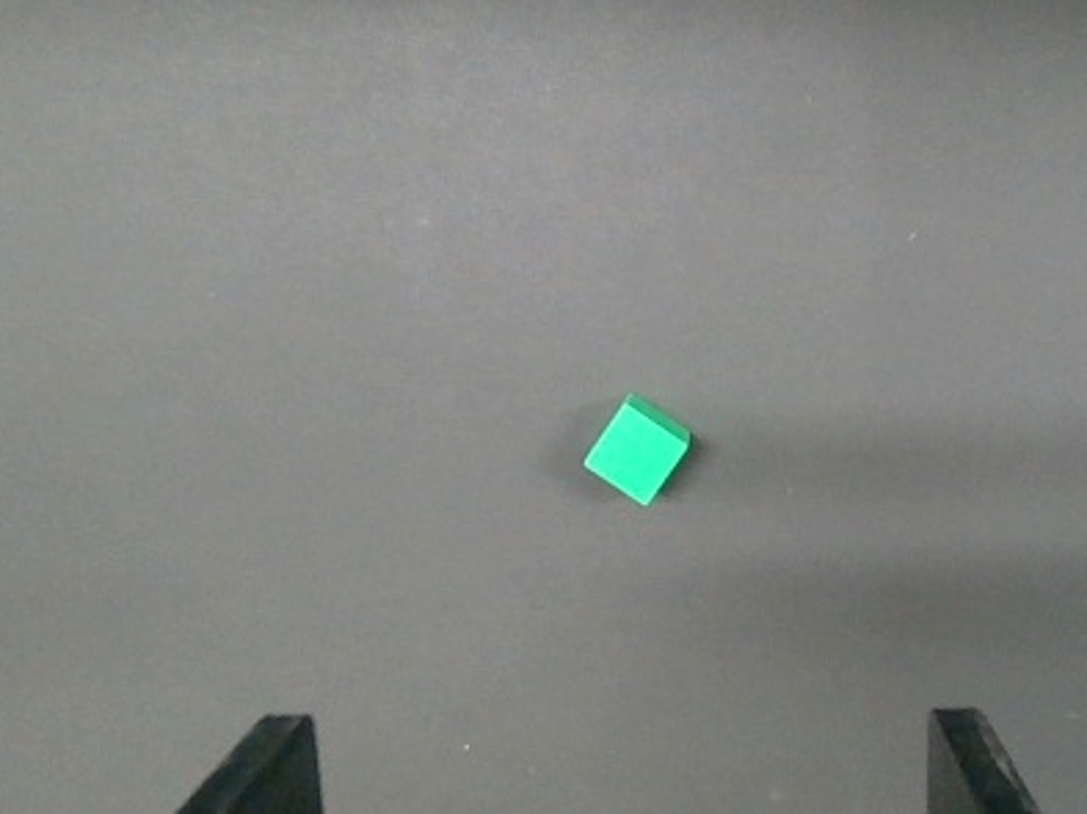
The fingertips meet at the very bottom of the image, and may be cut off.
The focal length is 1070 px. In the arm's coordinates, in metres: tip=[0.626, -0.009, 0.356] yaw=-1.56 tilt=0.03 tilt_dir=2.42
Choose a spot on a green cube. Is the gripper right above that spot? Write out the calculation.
Green cube: pixel (641, 445)
Going straight down, the gripper lands at: (687, 433)
Offset right in the image ≈ -0.021 m
Offset up in the image ≈ -0.005 m
Image right, in the arm's axes = (cos(yaw), sin(yaw)) = (cos(-1.56), sin(-1.56)) = (0.011, -1.000)
Image up, in the arm's axes = (-sin(yaw), cos(yaw)) = (1.000, 0.011)
Move = offset right × image right + offset up × image up = -0.021 × (0.011, -1.000) + (-0.005) × (1.000, 0.011) = (-0.005, 0.021) m
New position = tip + move = (0.626, -0.009) + (-0.005, 0.021) = (0.621, 0.012) m
Length of the move = √((-0.005)² + 0.021²) = 0.022 m
Lined up (within 0.02 m)? 0.022 ≥ 0.02, so no
